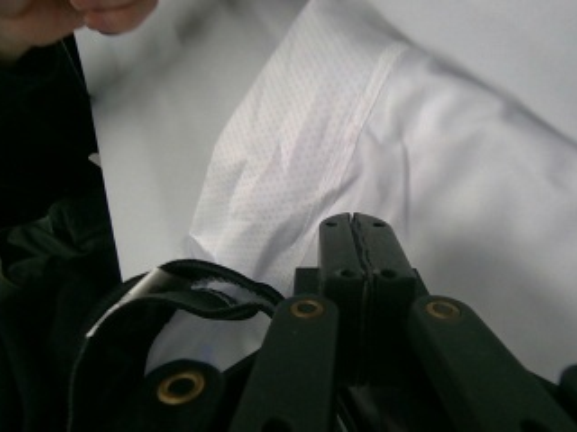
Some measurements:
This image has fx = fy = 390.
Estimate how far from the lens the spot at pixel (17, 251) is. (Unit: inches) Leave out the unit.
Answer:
20.0
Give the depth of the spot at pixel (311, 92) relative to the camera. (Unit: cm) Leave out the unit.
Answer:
13.3
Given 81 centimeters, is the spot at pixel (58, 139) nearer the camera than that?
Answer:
yes
